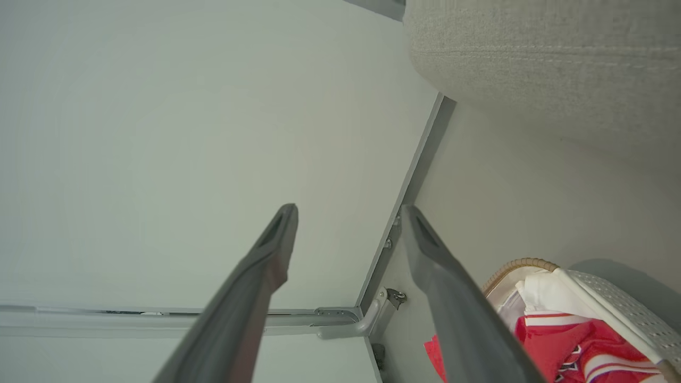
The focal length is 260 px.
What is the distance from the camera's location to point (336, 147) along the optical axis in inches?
26.64

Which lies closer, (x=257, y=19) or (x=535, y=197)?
(x=535, y=197)

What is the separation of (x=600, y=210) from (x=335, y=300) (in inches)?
30.85

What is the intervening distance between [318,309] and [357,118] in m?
0.678

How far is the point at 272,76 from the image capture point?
1.898 feet

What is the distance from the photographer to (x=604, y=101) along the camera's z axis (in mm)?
147

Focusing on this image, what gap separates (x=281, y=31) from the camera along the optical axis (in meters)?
0.542

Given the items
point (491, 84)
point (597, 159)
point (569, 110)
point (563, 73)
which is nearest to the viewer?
point (563, 73)

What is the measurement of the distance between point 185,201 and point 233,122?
248 millimetres

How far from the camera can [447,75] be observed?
11.47 inches

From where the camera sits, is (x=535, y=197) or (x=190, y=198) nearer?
(x=535, y=197)

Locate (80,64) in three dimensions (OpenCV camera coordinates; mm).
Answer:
(-524, -254, 494)

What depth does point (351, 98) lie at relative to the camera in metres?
0.627

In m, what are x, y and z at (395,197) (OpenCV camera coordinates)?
(0.163, 0.022, 0.776)

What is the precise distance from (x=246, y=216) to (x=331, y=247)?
0.905 feet

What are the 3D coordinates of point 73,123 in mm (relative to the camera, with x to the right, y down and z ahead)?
(-577, -144, 535)

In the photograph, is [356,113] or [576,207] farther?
[356,113]

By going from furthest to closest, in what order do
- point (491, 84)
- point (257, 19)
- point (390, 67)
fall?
point (390, 67) > point (257, 19) > point (491, 84)

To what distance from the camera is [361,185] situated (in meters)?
0.740

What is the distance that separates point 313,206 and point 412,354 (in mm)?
507

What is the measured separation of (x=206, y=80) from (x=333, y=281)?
2.279ft

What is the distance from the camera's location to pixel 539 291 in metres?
0.322

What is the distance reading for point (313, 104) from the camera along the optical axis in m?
0.619
